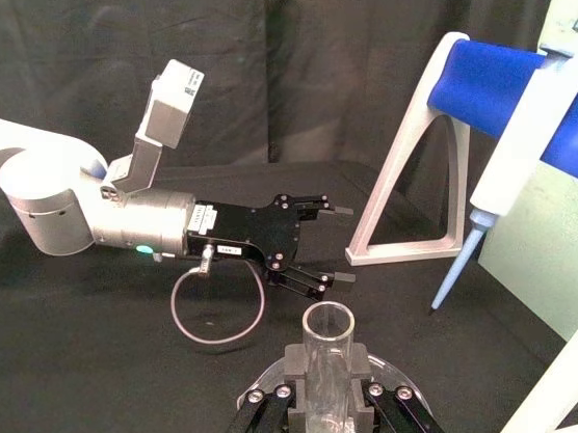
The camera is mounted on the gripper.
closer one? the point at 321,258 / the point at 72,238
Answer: In the comparison between the point at 321,258 and the point at 72,238, the closer to the camera is the point at 72,238.
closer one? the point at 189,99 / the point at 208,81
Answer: In the comparison between the point at 189,99 and the point at 208,81, the closer to the camera is the point at 189,99.
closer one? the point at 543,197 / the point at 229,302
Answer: In the comparison between the point at 543,197 and the point at 229,302, the closer to the camera is the point at 229,302.
